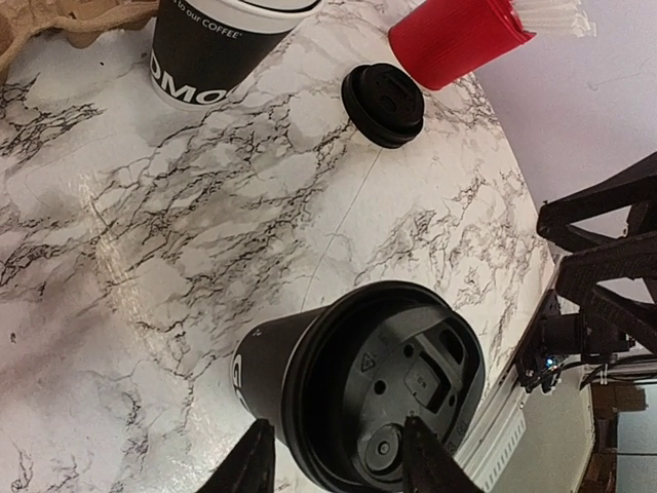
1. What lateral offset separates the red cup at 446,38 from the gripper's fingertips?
Right: 12.2 cm.
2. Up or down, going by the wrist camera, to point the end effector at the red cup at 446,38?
Up.
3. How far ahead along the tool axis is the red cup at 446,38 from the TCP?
33.0 cm.
